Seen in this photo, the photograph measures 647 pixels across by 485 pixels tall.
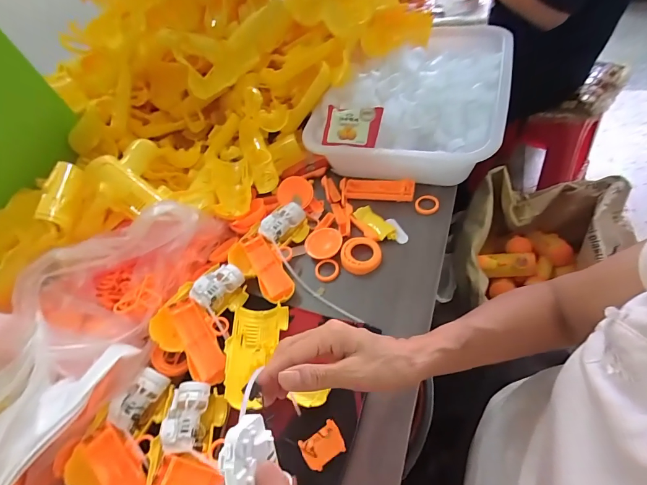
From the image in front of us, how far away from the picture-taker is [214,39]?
63.4 centimetres

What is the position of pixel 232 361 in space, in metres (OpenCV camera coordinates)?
(-0.110, 0.143, 0.417)

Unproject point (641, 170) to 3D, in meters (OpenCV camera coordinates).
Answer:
(1.287, -0.291, 1.401)

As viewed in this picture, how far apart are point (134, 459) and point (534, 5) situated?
109.8 centimetres

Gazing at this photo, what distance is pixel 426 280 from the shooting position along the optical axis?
0.474m

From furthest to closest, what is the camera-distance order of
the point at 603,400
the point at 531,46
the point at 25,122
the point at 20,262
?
1. the point at 531,46
2. the point at 25,122
3. the point at 20,262
4. the point at 603,400

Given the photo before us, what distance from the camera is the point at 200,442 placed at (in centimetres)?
37.5

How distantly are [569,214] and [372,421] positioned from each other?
78.2cm

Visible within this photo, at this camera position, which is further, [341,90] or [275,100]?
[275,100]

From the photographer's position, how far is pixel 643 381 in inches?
8.35

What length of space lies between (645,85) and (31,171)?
2.594 m

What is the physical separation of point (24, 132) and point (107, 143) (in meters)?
0.190

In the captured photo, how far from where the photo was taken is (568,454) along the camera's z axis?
246 mm

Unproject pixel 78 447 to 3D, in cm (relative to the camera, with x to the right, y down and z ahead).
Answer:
(-27.4, 22.9, 38.7)

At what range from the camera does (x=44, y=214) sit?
0.466m

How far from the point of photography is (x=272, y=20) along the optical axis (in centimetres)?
65.6

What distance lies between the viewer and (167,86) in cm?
67.0

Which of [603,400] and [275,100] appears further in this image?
[275,100]

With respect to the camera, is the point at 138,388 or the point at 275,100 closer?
the point at 138,388

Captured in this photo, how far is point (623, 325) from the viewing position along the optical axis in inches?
9.34

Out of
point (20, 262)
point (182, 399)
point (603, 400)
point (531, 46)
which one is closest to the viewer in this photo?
point (603, 400)

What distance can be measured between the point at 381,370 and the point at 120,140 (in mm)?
598

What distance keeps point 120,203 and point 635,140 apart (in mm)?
1979
